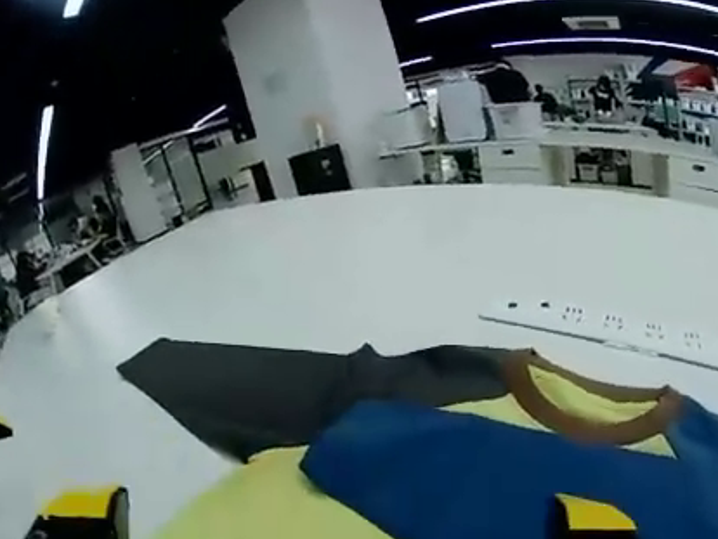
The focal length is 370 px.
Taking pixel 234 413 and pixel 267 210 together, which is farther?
pixel 267 210

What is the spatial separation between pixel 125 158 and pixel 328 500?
257.68 inches

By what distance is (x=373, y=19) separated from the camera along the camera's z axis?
105.40 inches

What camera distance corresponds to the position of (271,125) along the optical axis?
2.90 m

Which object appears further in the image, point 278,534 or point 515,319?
point 515,319

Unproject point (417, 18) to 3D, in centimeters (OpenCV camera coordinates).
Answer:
(85.7, -352.6, 415.6)

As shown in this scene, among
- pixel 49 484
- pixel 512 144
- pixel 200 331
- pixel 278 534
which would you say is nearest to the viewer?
pixel 278 534

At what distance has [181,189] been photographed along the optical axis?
5.75 metres

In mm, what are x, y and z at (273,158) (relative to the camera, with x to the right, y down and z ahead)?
(-728, -990, 3045)

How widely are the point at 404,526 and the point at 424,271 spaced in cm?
34.2

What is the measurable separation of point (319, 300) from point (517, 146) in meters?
1.92

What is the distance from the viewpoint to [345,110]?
252.1 cm

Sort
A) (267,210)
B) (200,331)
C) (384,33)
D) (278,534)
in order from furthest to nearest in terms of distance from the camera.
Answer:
(384,33)
(267,210)
(200,331)
(278,534)

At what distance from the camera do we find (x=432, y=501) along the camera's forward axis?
163mm

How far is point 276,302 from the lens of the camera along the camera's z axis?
0.47m

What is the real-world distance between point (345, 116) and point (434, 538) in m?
2.70

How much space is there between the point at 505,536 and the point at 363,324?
256 millimetres

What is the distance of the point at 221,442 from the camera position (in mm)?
243

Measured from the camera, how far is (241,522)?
170 mm

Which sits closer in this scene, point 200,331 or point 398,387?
point 398,387

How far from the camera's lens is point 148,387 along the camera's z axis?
1.100 ft

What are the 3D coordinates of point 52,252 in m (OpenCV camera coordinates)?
(-4.591, -0.481, 4.123)

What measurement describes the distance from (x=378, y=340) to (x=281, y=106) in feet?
9.40
